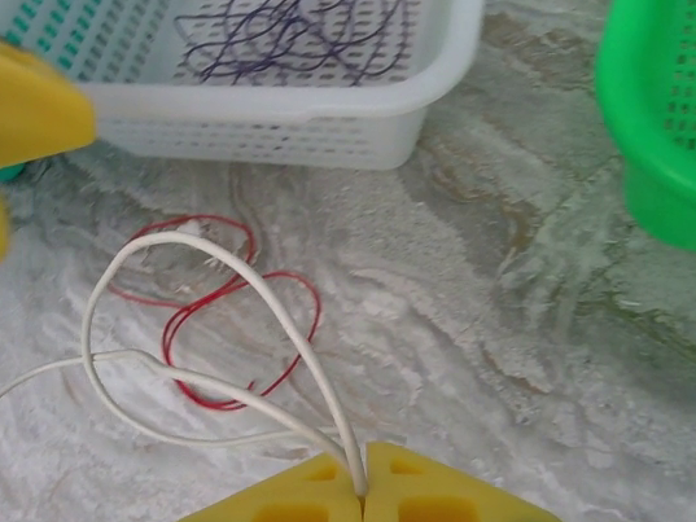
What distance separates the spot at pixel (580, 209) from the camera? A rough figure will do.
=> That's 28 centimeters.
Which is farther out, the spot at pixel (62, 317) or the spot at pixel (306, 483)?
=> I'd go with the spot at pixel (62, 317).
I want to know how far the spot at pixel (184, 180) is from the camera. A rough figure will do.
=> The depth is 34 centimeters.
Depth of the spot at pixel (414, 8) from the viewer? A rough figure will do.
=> It's roughly 35 centimeters from the lens.
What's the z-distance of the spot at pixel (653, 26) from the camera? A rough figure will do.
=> About 21 centimeters.
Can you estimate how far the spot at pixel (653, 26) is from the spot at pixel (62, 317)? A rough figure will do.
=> About 34 centimeters apart.
